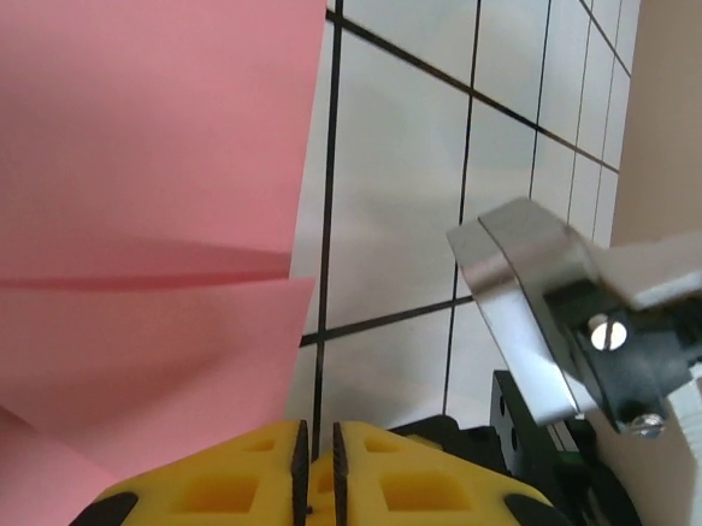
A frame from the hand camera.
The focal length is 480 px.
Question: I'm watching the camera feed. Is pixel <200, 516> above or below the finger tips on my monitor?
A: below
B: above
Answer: A

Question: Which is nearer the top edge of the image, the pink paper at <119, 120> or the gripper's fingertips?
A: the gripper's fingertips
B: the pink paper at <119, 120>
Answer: B

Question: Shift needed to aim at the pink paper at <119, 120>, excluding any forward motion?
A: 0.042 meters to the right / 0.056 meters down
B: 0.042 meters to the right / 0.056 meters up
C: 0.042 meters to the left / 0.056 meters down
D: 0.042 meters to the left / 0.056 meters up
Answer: D

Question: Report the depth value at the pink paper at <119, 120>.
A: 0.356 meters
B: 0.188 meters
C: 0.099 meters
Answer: C

